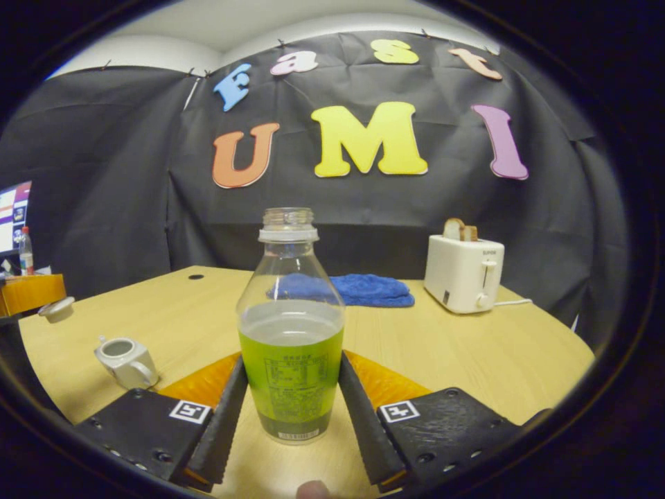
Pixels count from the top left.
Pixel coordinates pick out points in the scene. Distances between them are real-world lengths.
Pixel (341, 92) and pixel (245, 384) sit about 98 cm from each other.
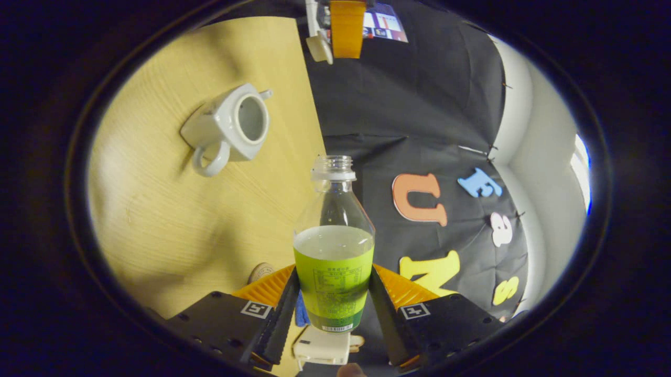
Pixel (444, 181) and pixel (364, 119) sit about 68 cm from each other.
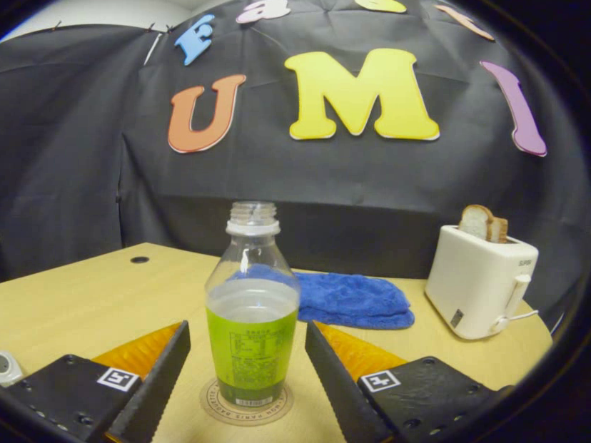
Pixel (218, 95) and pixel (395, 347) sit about 86 cm from each other.
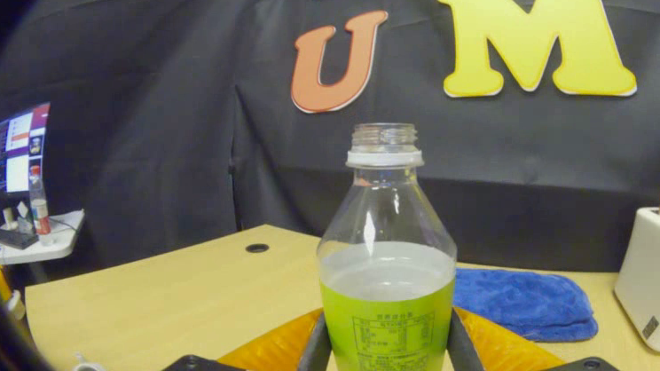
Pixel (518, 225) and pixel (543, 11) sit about 47 cm from each other.
